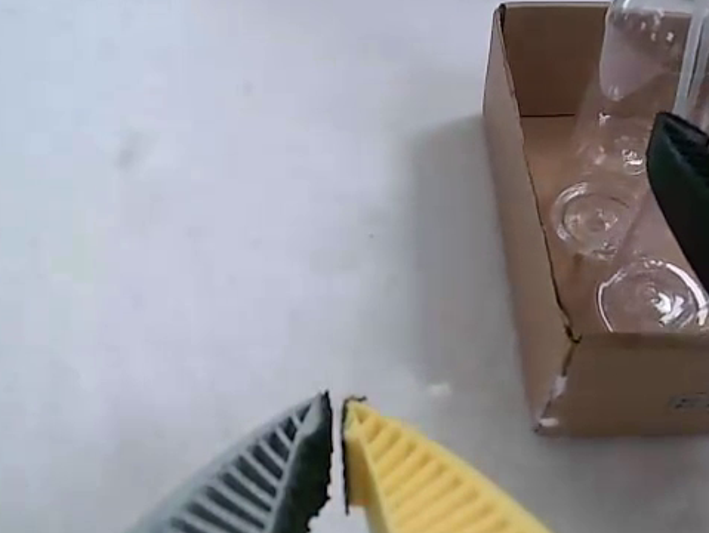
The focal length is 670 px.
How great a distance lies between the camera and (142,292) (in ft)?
0.778

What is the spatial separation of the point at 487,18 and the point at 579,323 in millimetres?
184

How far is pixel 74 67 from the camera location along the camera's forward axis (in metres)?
0.319

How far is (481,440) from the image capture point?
7.82 inches

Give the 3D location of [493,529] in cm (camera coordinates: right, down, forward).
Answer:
(2.0, 3.7, 9.3)

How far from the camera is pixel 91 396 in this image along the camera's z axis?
21.3 cm

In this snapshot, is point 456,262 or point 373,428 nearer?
point 373,428

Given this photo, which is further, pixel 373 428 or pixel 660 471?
pixel 660 471

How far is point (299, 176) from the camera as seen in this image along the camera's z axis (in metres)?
0.271

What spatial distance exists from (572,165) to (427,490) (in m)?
0.193

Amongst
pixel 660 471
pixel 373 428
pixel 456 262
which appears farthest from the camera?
pixel 456 262

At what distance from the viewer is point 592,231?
0.243 meters

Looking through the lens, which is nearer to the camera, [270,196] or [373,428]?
[373,428]

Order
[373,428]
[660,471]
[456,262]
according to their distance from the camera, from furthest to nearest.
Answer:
[456,262], [660,471], [373,428]

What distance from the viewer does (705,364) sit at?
0.167 m

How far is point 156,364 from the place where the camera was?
0.219m

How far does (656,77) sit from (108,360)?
186mm

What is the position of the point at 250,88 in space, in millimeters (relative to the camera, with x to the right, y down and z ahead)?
(-47, -81, 307)

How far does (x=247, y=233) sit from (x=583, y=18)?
15.2cm

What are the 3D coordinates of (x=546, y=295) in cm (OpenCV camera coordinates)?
(5.3, 0.8, 18.2)

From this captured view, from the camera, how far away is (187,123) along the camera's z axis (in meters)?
0.292

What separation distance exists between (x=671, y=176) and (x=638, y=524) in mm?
100

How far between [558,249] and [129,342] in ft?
0.503
